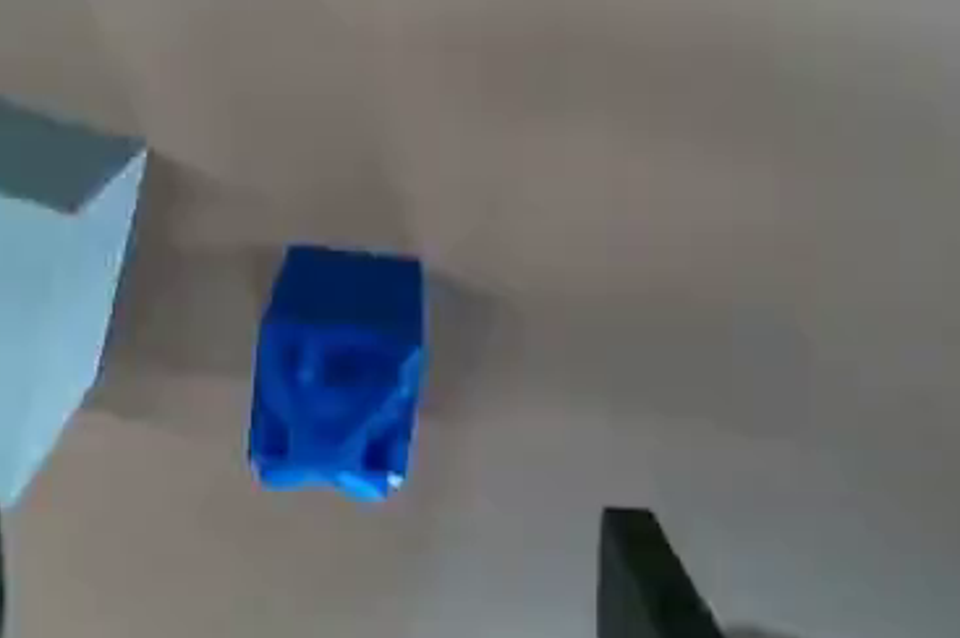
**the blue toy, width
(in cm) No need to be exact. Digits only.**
5

